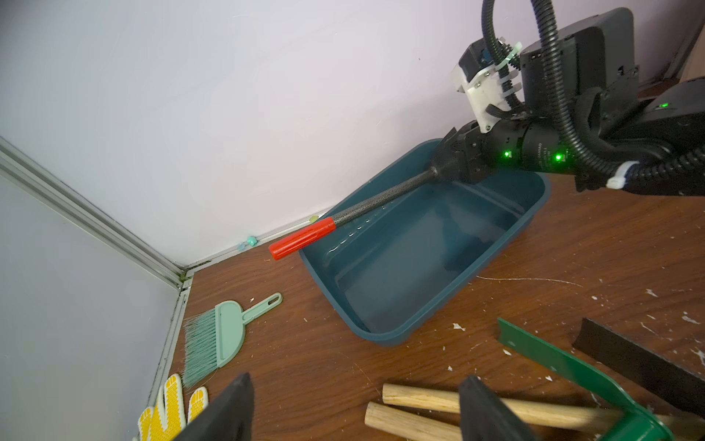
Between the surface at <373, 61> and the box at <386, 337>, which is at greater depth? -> The surface at <373, 61> is the farther one.
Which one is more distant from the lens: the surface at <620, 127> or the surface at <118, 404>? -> The surface at <118, 404>, it's more distant.
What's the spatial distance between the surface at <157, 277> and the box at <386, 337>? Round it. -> About 54 centimetres apart.
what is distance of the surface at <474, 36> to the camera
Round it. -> 41 centimetres, roughly.
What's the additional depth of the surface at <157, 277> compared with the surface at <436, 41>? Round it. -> 15 centimetres, approximately.
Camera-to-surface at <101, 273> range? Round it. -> 45 centimetres.
